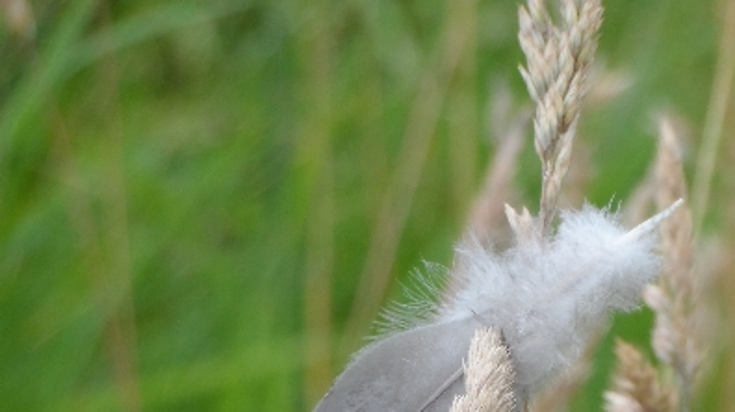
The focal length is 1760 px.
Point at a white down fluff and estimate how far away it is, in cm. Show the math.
Location: (555, 288)
Endpoints: (437, 320), (676, 205)
Apparent span = √((676 − 437)² + (320 − 205)²) = 265 px
Real span ≈ 3.6 cm
Distance = focal length × real span ÷ apparent span = 1760 × 3.6 ÷ 265 = 23.9 cm
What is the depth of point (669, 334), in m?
0.28
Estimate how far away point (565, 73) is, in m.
0.23
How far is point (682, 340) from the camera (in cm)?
27.9
